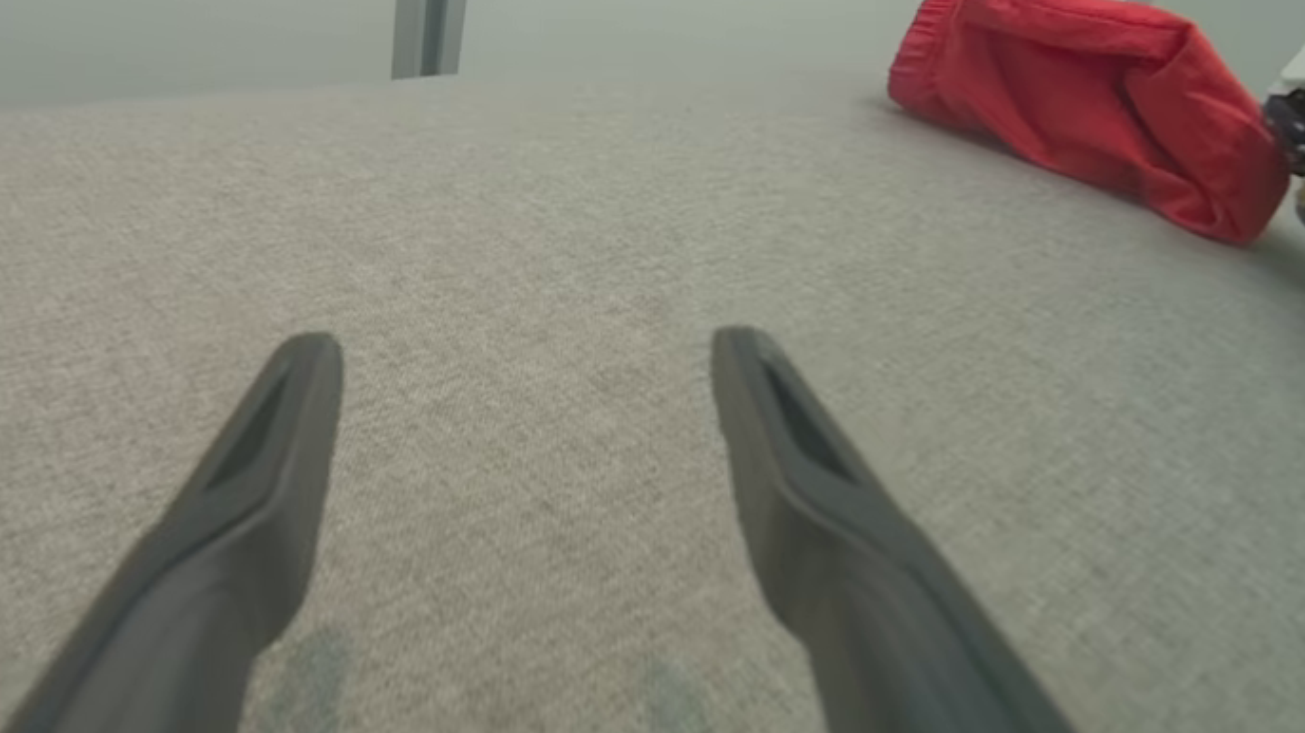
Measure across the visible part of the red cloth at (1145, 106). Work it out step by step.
Real size ≈ 14.5 cm
Edges: (919, 12), (1285, 165)
Apparent size = √((1285 − 919)² + (165 − 12)²) = 397 px
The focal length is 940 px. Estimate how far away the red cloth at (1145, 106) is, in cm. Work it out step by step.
Depth = focal length × real size ÷ apparent size = 940 × 14.5 ÷ 397 = 34.3 cm
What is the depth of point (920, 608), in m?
0.068
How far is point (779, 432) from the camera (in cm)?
8.6
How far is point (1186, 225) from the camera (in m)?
0.337
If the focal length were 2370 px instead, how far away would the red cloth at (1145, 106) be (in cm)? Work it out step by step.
Depth = focal length × real size ÷ apparent size = 2370 × 14.5 ÷ 397 = 86.6 cm
